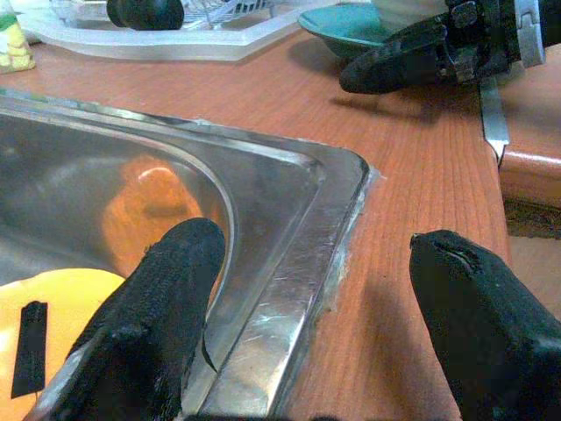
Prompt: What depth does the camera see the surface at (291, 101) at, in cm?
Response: ~26.6 cm

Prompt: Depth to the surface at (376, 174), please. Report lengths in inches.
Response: ~7.3 in

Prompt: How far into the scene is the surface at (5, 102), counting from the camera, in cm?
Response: ~26.4 cm

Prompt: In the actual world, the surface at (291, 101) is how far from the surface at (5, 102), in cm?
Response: ~21.5 cm

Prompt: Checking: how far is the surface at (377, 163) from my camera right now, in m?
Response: ~0.196 m

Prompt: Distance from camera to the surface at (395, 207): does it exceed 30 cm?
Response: no

